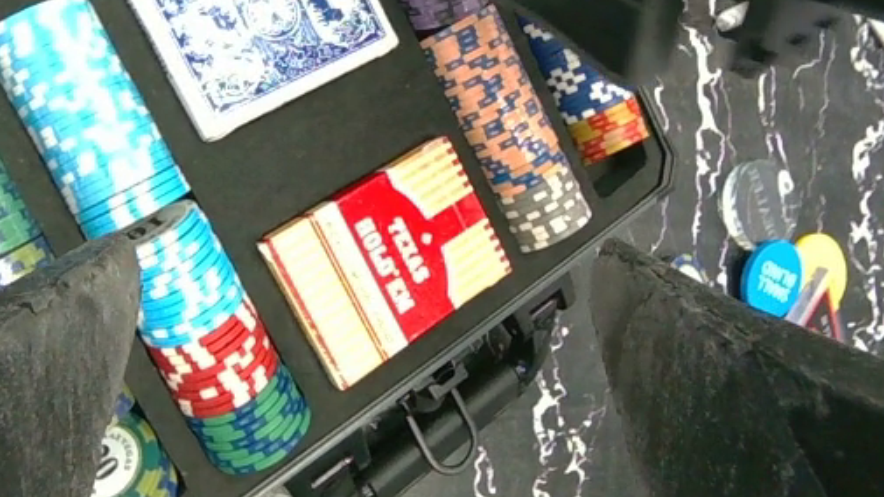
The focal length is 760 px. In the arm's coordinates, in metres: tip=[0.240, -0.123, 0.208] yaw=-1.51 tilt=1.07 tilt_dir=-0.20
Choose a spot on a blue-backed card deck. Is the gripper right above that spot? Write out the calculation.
Blue-backed card deck: pixel (261, 16)
Spot straight below the gripper: (209, 257)
Offset right in the picture ≈ 0.019 m
Offset up in the picture ≈ 0.091 m
Picture right, in the arm's axes = (cos(yaw), sin(yaw)) = (cos(-1.51), sin(-1.51)) = (0.061, -0.998)
Picture up, in the arm's axes = (-sin(yaw), cos(yaw)) = (0.998, 0.061)
Move = offset right × picture right + offset up × picture up = 0.019 × (0.061, -0.998) + 0.091 × (0.998, 0.061) = (0.092, -0.013) m
Goal = tip + move = (0.240, -0.123) + (0.092, -0.013) = (0.332, -0.136) m
Length of the move = √(0.092² + (-0.013)²) = 0.093 m
Lined up (within 0.02 m)? 0.093 ≥ 0.02, so no
